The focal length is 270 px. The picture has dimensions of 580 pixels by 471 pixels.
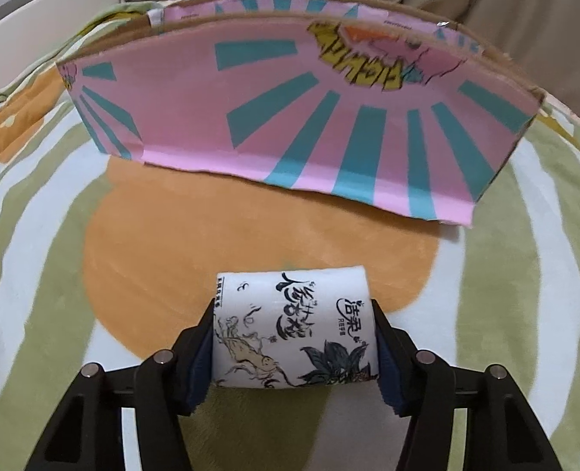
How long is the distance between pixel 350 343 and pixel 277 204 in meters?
0.09

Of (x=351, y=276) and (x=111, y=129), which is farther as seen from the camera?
(x=111, y=129)

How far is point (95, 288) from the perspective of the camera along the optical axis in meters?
0.12

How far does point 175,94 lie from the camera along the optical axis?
120 millimetres

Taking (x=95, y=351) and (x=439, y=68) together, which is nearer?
(x=439, y=68)

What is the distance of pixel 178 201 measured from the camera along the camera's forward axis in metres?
0.15

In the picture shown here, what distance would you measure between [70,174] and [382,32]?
0.821ft

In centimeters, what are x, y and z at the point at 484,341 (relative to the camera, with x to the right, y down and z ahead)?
(10.5, 5.8, 10.4)

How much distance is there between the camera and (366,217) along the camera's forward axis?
0.470 ft

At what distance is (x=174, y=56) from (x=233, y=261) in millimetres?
111

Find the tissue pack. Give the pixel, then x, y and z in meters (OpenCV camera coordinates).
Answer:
(292, 332), at (0.001, 0.033, 0.086)

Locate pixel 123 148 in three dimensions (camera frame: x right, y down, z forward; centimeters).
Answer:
(-13.1, -6.8, 16.8)

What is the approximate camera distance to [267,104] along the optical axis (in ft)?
0.37

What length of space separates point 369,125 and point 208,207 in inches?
3.82

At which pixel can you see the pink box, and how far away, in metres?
(300,133), 0.122 metres

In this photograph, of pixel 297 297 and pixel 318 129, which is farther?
pixel 318 129

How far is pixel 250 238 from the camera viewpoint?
5.37 inches

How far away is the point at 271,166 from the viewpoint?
14.5 cm

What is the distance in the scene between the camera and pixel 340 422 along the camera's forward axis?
0.296 feet
